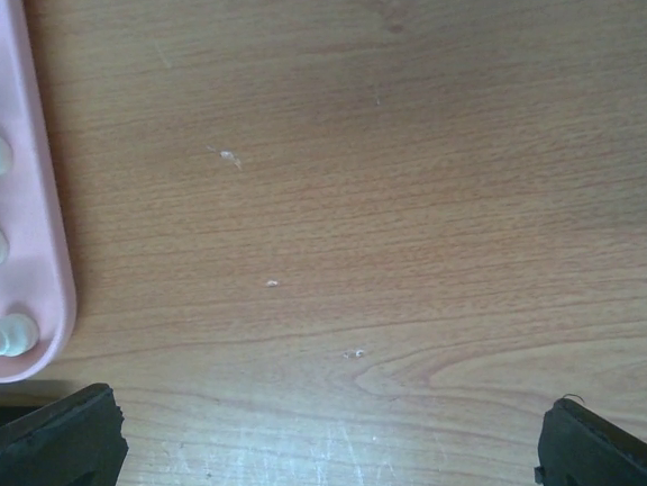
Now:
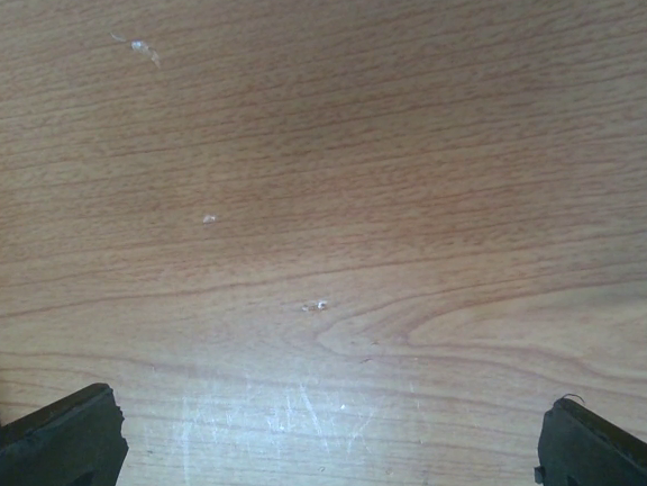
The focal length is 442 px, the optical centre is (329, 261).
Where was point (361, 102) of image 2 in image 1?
[393, 199]
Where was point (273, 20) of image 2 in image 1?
[328, 139]
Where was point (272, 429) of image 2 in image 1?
[314, 456]
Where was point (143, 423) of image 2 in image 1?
[205, 450]
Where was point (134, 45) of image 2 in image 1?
[222, 154]
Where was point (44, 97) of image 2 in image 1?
[150, 188]
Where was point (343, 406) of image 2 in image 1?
[374, 438]
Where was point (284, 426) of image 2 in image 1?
[325, 454]
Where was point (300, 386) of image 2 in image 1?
[339, 420]
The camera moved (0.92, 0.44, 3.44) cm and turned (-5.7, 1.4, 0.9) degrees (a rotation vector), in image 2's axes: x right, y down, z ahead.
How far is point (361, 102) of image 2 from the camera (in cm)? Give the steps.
Same point in image 1: (393, 199)
Lens distortion: small
Without the rotation = (393, 199) rotated by (5.7, -1.4, -0.9) degrees = (382, 153)
Disparity in y = 153 − 102 = 51 px
Pixels from centre = 153 − 261 = -108 px
Depth = (focal length × move down − pixels from centre × move ahead) / disparity = (442 × 0.44 − (-108) × 3.44) / 51 = (194.48 − (-371.52)) / 51 = 566 / 51 = 11.1 cm
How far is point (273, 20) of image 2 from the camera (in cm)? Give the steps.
Same point in image 1: (328, 139)
Lens distortion: small
Without the rotation = (328, 139) rotated by (5.7, -1.4, -0.9) degrees = (315, 90)
Disparity in y = 90 − 20 = 70 px
Pixels from centre = 90 − 261 = -171 px
Depth = (focal length × move down − pixels from centre × move ahead) / disparity = (442 × 0.44 − (-171) × 3.44) / 70 = (194.48 − (-588.24)) / 70 = 782.72 / 70 = 11.2 cm
